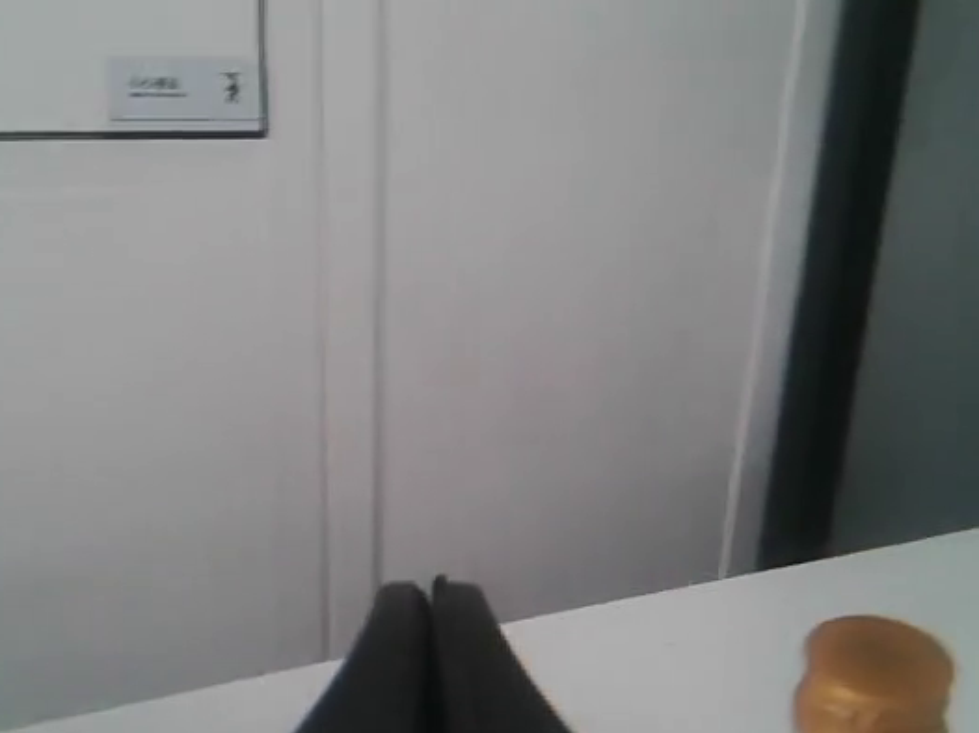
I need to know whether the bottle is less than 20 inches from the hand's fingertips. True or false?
true
